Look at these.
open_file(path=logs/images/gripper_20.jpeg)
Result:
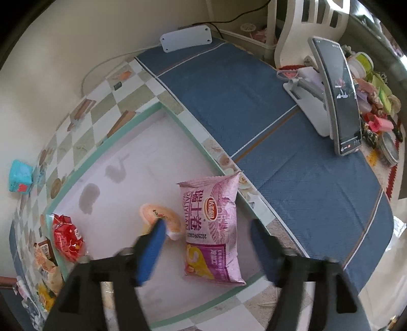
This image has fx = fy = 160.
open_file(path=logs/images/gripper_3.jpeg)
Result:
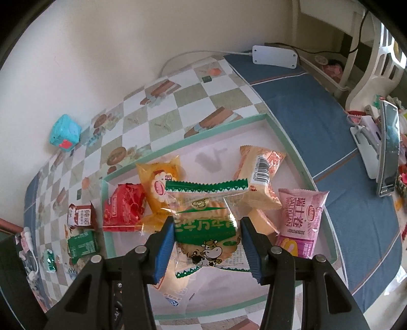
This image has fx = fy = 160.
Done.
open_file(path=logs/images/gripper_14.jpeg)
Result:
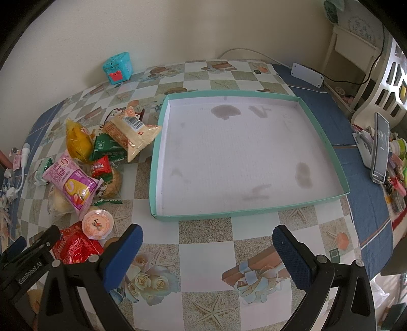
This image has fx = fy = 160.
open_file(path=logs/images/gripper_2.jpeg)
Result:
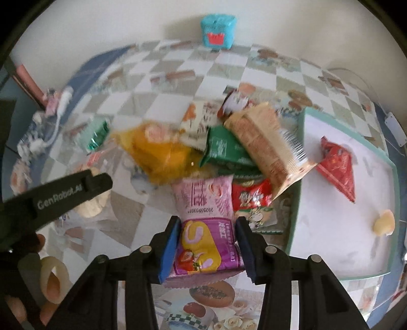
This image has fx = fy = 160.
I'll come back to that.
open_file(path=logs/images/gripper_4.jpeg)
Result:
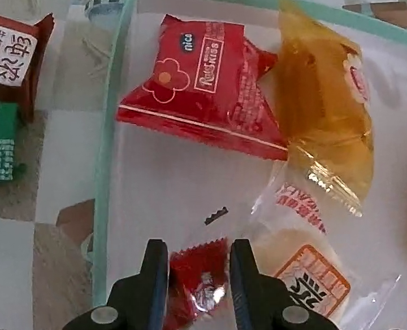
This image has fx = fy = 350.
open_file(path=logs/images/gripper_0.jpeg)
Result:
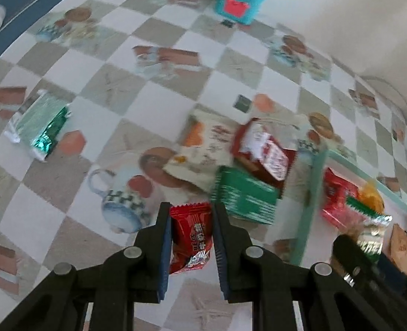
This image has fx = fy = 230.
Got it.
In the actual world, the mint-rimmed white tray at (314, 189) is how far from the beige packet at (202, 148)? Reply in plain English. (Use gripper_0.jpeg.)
A string stretched from the mint-rimmed white tray at (314, 189) to the beige packet at (202, 148) would measure 144 millimeters.

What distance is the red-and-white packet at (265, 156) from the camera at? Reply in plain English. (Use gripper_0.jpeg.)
From the lens, the red-and-white packet at (265, 156) is about 234 millimeters away.

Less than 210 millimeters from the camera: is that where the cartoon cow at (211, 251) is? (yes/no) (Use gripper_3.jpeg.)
Yes

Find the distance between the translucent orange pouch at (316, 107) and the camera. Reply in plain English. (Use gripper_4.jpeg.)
The translucent orange pouch at (316, 107) lies at roughly 162 millimeters from the camera.

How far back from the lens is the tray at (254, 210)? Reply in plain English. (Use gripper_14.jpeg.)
The depth of the tray at (254, 210) is 174 millimeters.

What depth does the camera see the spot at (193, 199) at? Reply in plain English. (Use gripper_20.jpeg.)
The depth of the spot at (193, 199) is 134 millimeters.

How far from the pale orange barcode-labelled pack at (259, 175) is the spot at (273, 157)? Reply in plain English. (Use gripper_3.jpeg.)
Measured in 3D, the distance from the spot at (273, 157) to the pale orange barcode-labelled pack at (259, 175) is 48 millimeters.

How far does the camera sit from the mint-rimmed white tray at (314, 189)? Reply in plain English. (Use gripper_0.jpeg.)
The camera is separated from the mint-rimmed white tray at (314, 189) by 254 millimeters.

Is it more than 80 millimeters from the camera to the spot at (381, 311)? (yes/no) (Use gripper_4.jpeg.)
Yes

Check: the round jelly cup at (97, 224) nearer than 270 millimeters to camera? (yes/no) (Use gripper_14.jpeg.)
Yes

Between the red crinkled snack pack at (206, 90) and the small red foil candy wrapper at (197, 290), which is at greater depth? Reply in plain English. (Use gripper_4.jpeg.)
Of the red crinkled snack pack at (206, 90) and the small red foil candy wrapper at (197, 290), the camera is farther from the red crinkled snack pack.

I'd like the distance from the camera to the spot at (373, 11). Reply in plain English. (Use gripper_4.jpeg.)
The z-distance from the camera to the spot at (373, 11) is 246 millimeters.

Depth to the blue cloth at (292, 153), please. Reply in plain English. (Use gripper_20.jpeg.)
The photo places the blue cloth at (292, 153) at a depth of 174 millimeters.

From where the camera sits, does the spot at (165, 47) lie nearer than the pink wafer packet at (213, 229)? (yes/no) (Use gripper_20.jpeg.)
No

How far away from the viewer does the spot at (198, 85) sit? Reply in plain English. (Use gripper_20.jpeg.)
Along the camera's viewing axis, the spot at (198, 85) is 223 millimeters out.

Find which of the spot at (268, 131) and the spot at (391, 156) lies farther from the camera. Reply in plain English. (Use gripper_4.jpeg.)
Looking at the spot at (268, 131) and the spot at (391, 156), the one further back is the spot at (391, 156).

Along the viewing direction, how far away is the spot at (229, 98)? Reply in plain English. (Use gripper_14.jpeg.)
In camera coordinates, the spot at (229, 98) has a depth of 284 millimeters.

